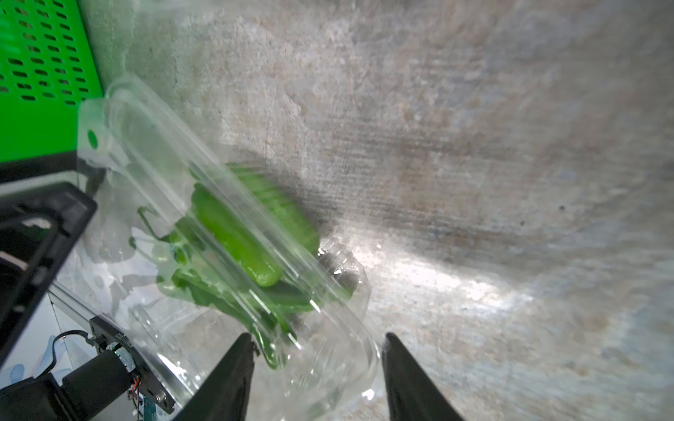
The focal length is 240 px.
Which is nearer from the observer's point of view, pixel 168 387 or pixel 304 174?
pixel 304 174

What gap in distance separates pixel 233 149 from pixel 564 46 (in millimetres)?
174

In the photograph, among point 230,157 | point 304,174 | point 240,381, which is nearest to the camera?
point 240,381

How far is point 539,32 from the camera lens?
0.089 meters

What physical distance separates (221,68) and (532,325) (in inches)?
8.78

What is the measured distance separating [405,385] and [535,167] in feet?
0.315

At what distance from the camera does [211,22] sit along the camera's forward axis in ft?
0.498

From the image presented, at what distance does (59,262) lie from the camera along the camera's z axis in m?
0.102

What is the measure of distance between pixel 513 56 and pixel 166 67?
216 millimetres

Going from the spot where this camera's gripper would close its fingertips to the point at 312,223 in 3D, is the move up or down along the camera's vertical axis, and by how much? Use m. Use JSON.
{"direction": "up", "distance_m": 0.043}

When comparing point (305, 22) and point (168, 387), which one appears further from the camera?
point (168, 387)

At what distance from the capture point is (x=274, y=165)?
0.157 metres

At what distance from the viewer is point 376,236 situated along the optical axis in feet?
0.450

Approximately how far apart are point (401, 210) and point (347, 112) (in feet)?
0.187

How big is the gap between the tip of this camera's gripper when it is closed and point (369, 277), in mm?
58

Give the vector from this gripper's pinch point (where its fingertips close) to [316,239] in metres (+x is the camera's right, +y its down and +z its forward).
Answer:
(-0.004, -0.033, 0.058)

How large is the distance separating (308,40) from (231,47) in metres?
0.056

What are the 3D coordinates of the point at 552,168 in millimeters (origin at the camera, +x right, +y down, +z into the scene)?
(94, -16, 96)

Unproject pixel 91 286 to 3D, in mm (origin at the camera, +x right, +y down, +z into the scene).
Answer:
(-353, 109, 361)

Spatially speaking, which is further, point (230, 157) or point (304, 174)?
point (230, 157)

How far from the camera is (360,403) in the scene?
0.174 metres

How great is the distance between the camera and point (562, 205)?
9.8 cm

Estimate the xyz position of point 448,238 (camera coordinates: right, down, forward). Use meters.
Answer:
(0.064, 0.013, 0.120)

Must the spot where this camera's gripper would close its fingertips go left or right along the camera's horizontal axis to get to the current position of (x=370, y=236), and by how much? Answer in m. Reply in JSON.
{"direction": "right", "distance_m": 0.027}

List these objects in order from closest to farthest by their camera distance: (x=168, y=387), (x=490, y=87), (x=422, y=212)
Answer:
(x=490, y=87) → (x=422, y=212) → (x=168, y=387)

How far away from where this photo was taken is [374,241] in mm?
138

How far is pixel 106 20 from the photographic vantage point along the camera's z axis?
196 mm
